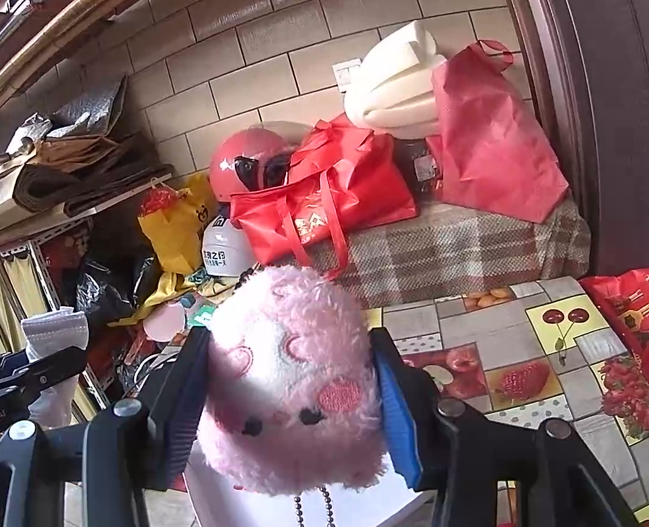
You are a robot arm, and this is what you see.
Is point 239,511 or is the pink plush keychain toy the farther one from the camera? Return JSON.

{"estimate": "point 239,511"}

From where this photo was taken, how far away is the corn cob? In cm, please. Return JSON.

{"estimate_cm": null}

Estimate the real-world distance between point 197,335 and the tiled wall at 293,27. In cm, please. Return JSON.

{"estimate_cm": 107.8}

